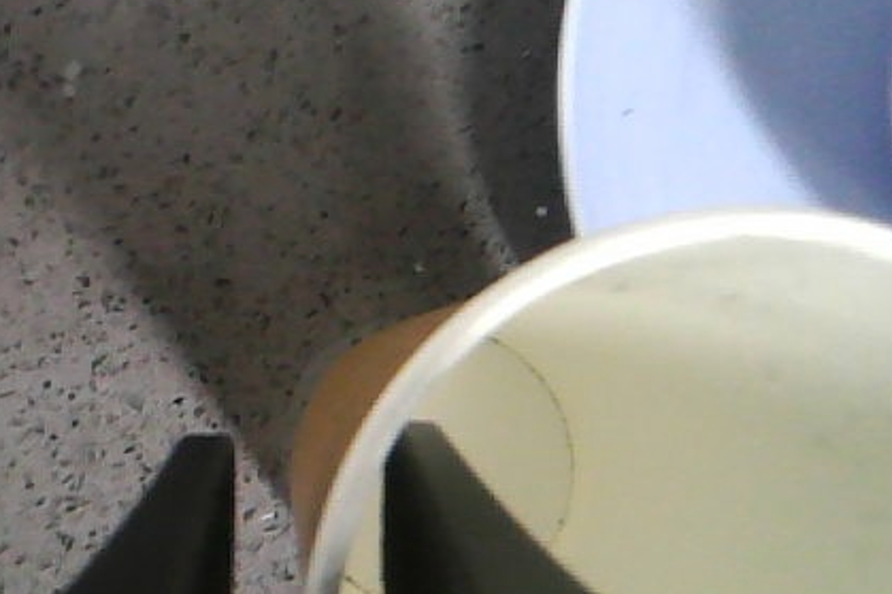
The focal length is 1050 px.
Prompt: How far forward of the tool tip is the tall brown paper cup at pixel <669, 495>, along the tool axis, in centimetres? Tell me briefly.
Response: Close to 4.4 cm.

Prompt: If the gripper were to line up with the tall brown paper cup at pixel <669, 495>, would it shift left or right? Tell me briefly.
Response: Easy: right.

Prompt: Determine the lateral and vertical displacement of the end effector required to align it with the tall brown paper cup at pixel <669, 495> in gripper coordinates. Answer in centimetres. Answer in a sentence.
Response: Move the gripper 6.0 cm to the right and 3.1 cm down.

